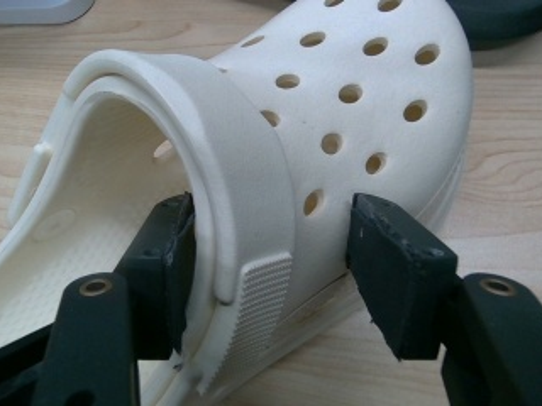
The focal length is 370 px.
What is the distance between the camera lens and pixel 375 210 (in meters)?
0.09

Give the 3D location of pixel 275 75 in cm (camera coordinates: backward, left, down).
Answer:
(-11.6, -0.1, -4.0)

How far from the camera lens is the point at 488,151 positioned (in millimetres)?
184

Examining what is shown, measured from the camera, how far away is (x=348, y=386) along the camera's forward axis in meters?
0.15

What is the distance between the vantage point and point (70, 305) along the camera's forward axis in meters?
0.06

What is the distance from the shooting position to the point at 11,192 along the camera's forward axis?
0.19 m

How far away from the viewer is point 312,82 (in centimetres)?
10.4

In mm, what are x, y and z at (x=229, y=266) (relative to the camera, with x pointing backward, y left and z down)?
(-87, 10, 15)

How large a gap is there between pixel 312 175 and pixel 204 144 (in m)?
0.03

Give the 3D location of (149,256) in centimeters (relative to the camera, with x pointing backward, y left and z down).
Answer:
(-6.7, 2.2, 1.0)

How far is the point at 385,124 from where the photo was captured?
0.352 feet

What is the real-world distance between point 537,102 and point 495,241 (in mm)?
79

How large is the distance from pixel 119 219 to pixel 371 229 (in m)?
0.09

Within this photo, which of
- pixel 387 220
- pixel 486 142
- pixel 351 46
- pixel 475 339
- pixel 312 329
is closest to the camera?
pixel 475 339

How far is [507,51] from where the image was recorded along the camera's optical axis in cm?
20.3

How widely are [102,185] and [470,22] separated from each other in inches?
7.39

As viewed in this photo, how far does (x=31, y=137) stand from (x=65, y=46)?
0.221 ft

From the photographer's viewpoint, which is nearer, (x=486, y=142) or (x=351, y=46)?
(x=351, y=46)

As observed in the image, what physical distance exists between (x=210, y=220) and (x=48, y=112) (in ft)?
0.61

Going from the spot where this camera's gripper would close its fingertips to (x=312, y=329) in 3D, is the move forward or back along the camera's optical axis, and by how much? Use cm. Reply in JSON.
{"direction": "forward", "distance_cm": 4.0}

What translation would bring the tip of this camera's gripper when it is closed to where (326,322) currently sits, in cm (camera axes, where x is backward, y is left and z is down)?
(-4.2, -2.2, 4.3)

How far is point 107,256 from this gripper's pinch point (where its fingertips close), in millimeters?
68

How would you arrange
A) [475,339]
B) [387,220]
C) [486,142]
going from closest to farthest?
[475,339]
[387,220]
[486,142]

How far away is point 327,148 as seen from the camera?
0.10m

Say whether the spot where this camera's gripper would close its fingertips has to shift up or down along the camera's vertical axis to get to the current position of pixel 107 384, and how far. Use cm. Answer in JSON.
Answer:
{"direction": "down", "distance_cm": 1.7}

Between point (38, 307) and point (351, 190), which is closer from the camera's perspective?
point (351, 190)

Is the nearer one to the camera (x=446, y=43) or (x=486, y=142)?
(x=446, y=43)
